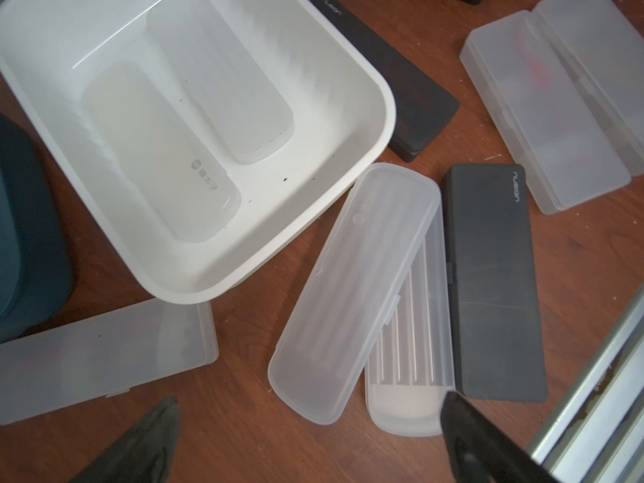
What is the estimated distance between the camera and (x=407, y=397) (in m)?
0.236

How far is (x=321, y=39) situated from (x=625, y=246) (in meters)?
0.344

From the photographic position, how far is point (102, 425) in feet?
0.837

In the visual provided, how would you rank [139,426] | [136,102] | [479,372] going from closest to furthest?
[139,426] → [479,372] → [136,102]

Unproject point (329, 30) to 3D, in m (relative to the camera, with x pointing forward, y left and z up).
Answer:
(0.239, -0.006, 0.171)

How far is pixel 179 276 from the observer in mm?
255

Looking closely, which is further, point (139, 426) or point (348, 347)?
point (348, 347)

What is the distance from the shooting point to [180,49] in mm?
314

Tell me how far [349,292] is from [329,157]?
133 millimetres

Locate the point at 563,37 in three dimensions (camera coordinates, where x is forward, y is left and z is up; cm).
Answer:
(30.2, -25.6, 20.2)

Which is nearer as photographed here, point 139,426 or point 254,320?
point 139,426

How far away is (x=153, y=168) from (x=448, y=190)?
29.1cm

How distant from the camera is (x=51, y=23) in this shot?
278mm

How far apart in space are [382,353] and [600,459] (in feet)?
0.657

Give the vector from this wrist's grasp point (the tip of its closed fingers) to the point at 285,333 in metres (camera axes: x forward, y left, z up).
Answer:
(0.156, 0.031, -0.028)

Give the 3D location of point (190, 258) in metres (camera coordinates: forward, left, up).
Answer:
(0.268, 0.133, -0.016)

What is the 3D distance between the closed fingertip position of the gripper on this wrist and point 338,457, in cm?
20.7

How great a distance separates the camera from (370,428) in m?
0.252

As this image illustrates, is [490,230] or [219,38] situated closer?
[490,230]

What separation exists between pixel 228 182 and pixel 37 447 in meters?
0.311

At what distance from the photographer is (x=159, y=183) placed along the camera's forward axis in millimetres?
266

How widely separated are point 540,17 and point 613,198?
7.82 inches

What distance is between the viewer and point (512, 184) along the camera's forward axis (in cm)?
26.1

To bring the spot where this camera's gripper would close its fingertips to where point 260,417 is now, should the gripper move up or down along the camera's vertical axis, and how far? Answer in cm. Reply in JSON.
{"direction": "down", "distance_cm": 10.7}

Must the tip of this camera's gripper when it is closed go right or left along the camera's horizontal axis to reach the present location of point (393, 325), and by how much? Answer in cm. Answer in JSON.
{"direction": "right", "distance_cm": 6.9}

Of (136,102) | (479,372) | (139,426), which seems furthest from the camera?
(136,102)

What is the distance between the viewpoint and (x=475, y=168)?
0.265 metres
